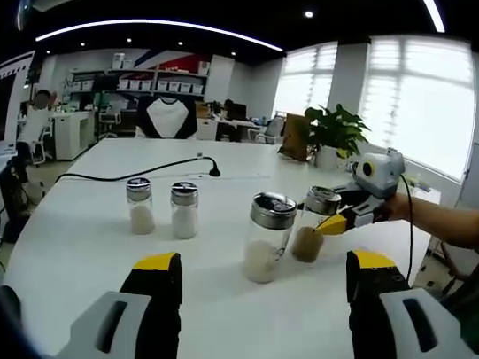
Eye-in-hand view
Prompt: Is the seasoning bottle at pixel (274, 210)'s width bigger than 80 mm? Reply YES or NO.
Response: NO

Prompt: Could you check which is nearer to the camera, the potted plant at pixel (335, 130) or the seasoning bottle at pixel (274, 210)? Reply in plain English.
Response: The seasoning bottle, I think.

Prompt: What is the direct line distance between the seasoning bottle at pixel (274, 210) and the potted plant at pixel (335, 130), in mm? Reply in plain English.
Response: approx 822 mm

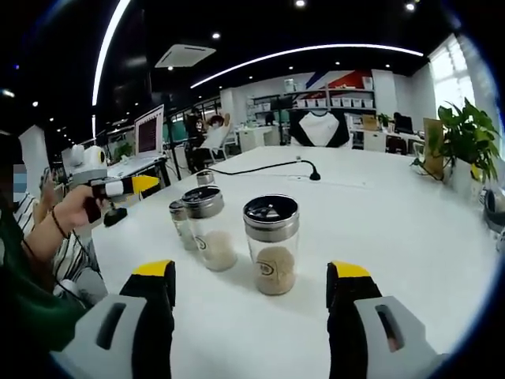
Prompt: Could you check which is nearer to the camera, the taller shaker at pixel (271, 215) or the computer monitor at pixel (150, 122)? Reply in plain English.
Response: The taller shaker, I think.

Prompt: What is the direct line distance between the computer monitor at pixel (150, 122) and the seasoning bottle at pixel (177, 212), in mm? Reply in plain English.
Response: approx 680 mm

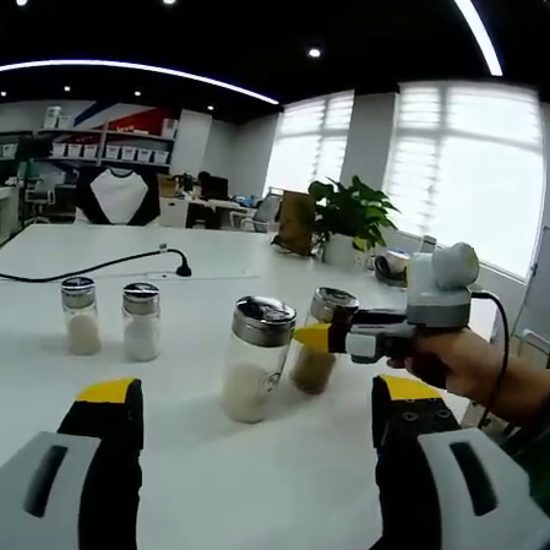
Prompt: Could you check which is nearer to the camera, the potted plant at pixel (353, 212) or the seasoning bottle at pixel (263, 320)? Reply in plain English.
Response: The seasoning bottle, I think.

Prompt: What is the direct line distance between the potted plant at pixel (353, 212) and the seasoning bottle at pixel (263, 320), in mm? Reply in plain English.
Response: approx 822 mm

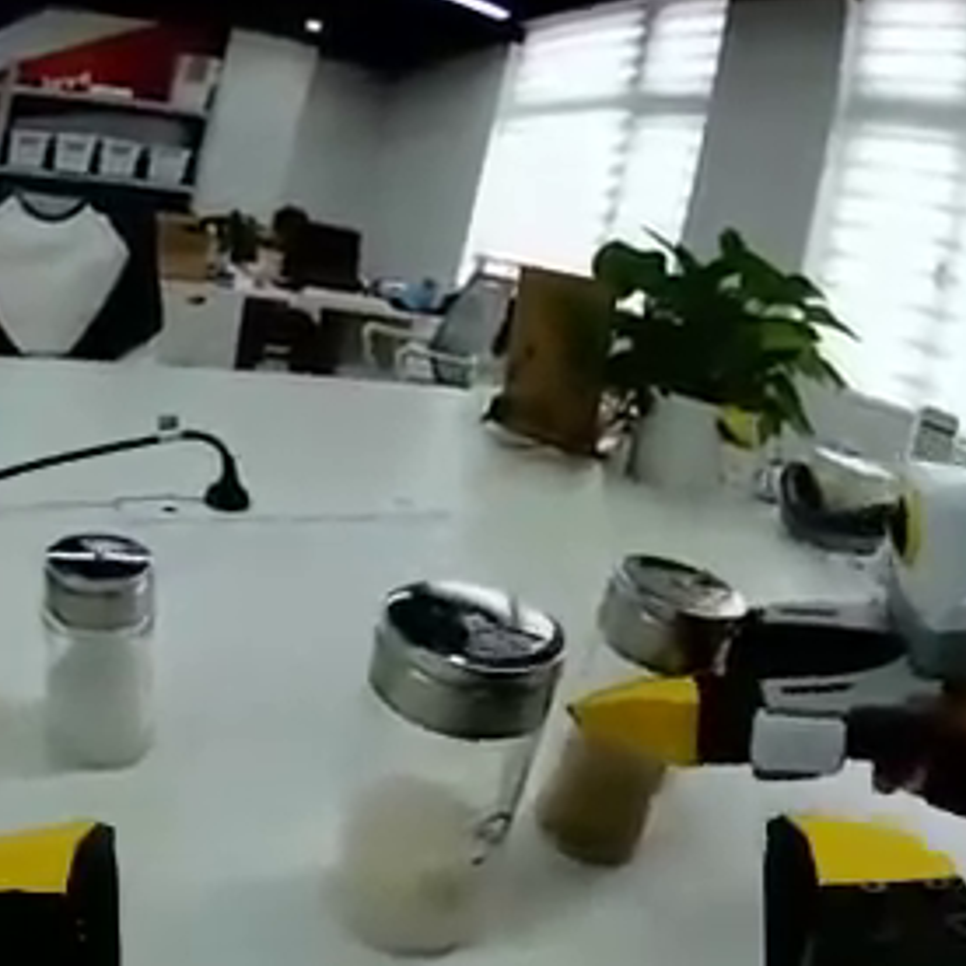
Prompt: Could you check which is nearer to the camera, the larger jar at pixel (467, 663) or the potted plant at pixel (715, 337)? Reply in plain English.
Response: The larger jar, I think.

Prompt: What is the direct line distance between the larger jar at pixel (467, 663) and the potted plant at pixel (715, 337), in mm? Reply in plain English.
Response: approx 828 mm

